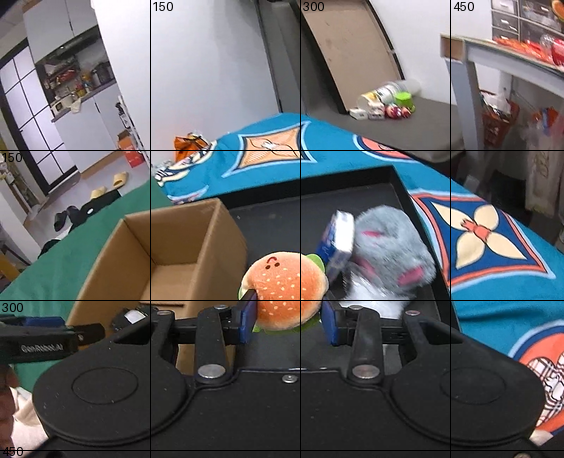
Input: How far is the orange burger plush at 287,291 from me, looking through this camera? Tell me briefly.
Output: Maybe 12.8cm.
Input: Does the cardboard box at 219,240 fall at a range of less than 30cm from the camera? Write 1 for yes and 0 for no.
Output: 1
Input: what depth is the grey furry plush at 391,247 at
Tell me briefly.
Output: Its depth is about 22.9cm.
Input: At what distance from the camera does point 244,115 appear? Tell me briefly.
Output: About 158.6cm.
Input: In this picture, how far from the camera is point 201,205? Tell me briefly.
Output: Point 201,205 sits about 28.1cm away.
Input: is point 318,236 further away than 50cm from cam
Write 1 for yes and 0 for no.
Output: 0
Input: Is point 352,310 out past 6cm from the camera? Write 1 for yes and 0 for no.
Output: 1
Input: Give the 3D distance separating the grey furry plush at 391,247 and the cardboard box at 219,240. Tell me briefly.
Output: Around 16.5cm, point to point.
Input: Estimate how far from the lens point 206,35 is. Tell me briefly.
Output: Estimated at 115.1cm.
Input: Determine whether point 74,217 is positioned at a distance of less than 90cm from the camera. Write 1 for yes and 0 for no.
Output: 0
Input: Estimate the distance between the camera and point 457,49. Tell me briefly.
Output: Roughly 25.1cm.
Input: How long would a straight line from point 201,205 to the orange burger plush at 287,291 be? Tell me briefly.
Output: 19.1cm or so.
